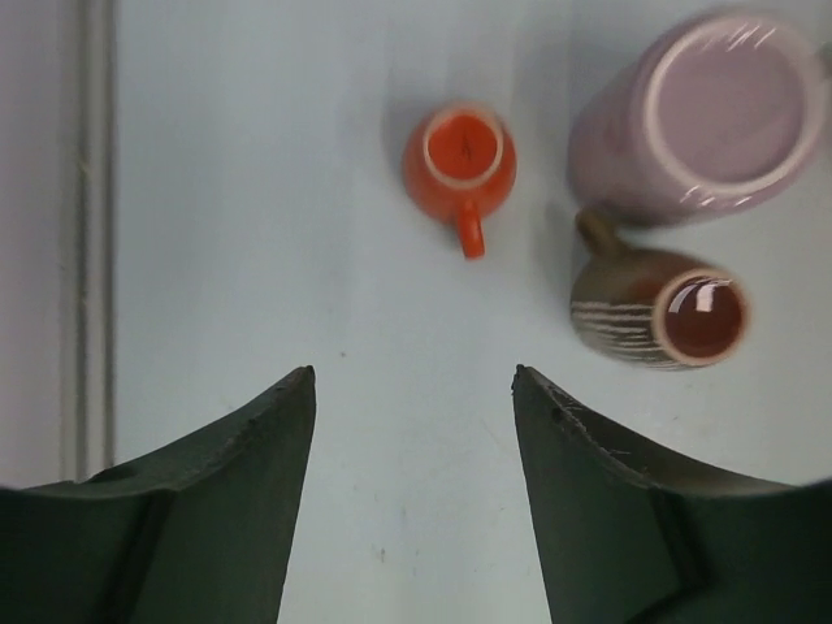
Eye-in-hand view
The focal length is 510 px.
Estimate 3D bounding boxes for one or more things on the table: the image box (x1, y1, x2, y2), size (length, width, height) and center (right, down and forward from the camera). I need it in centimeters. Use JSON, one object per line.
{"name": "brown striped mug", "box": [571, 209, 750, 370], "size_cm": [7.4, 5.5, 8.4], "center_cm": [11.3, -1.4, 25.1]}
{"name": "red cup", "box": [403, 103, 516, 260], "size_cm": [6.3, 5.3, 5.3], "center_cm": [2.6, -6.9, 26.8]}

